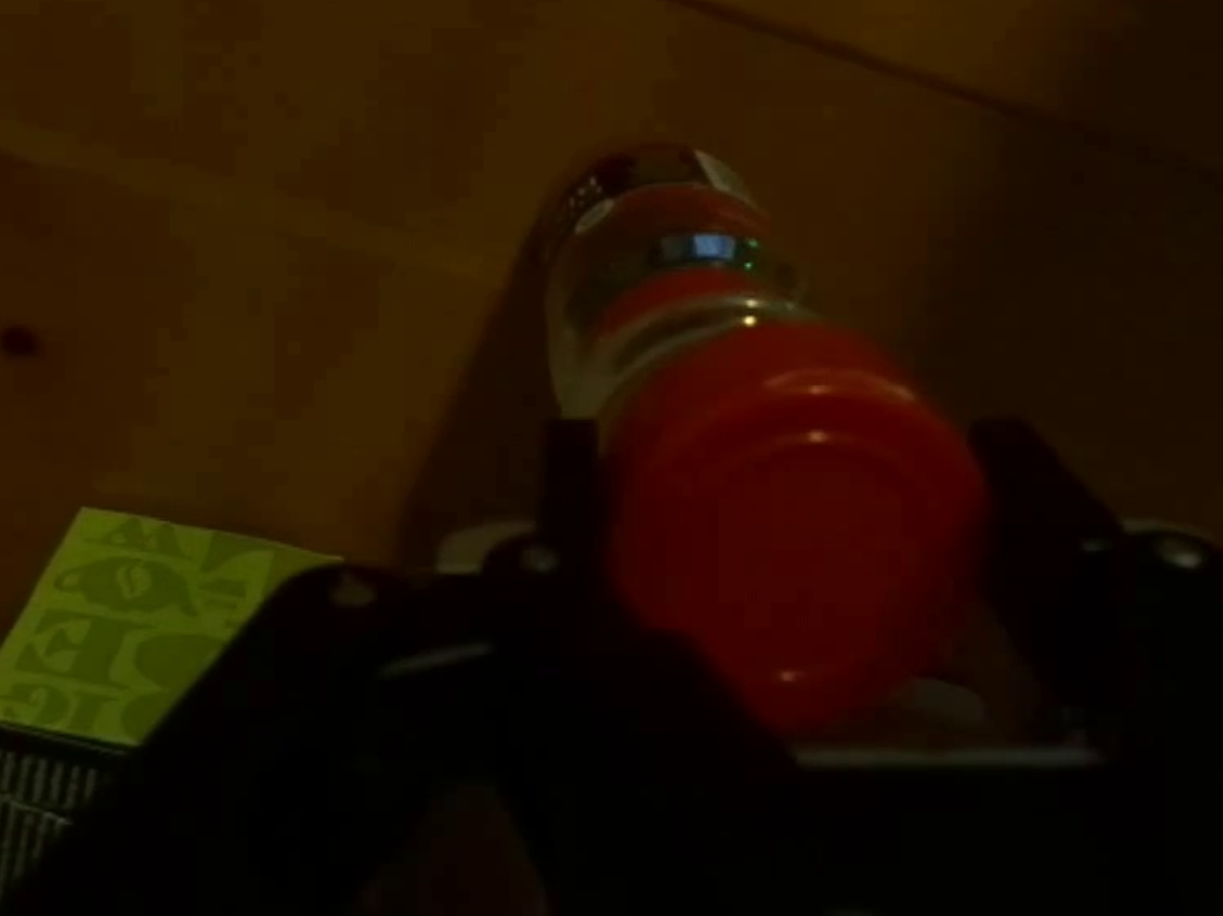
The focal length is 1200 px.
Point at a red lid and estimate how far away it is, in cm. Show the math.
Pixel: (797, 485)
Edge pixels: (652, 375), (935, 658)
Apparent span = sqrt((935 - 652)**2 + (658 - 375)**2) = 400 px
Physical span ~ 5.3 cm
Depth = focal length * physical span / apparent span = 1200 * 5.3 / 400 = 15.9 cm
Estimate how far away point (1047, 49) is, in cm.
27.8
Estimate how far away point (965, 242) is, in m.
0.295
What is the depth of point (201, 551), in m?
0.296
